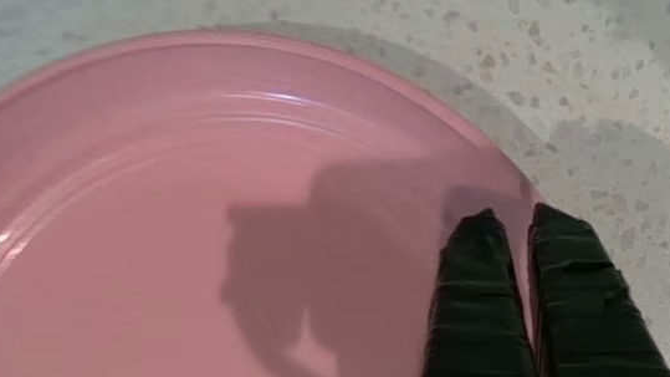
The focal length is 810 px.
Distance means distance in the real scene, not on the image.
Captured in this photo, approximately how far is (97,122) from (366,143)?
0.065 metres

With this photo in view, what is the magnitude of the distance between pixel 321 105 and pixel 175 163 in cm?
3.9

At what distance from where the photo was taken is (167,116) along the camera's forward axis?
206mm

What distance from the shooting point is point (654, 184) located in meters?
0.193

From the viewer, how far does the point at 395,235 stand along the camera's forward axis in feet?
0.614

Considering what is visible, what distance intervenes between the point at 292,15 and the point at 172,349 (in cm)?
9.3

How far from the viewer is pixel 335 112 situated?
19.6 centimetres

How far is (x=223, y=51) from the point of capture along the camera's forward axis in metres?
0.200

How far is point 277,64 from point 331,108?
0.053 ft

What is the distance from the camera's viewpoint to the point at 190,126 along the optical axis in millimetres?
206

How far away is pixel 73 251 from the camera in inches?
8.17

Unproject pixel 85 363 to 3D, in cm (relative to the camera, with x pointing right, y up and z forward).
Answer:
(-5.9, -4.2, 20.2)

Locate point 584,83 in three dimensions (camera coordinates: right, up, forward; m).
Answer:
(0.063, 0.027, 0.202)

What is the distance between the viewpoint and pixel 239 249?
0.199m

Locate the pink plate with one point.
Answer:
[75,368]
